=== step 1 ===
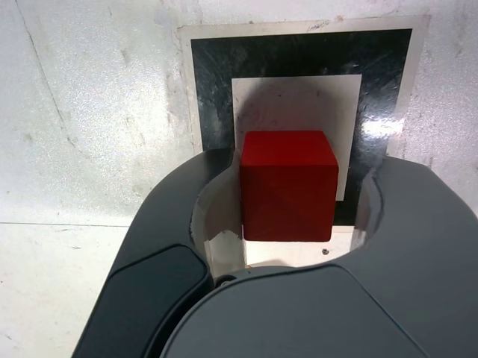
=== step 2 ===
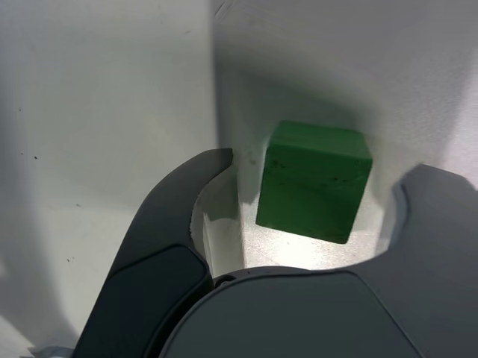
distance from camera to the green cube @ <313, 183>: 11.5cm
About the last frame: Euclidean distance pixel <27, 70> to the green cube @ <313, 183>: 18.4cm
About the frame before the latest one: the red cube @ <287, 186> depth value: 11.5cm
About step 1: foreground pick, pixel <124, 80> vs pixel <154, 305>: pixel <154, 305>
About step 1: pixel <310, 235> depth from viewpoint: 12.0cm
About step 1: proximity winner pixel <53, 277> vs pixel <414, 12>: pixel <414, 12>
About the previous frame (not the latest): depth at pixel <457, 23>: 12.3cm
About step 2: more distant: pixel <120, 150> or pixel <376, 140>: pixel <120, 150>
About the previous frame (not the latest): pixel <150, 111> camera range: 15.3cm
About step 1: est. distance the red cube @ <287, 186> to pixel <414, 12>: 9.2cm
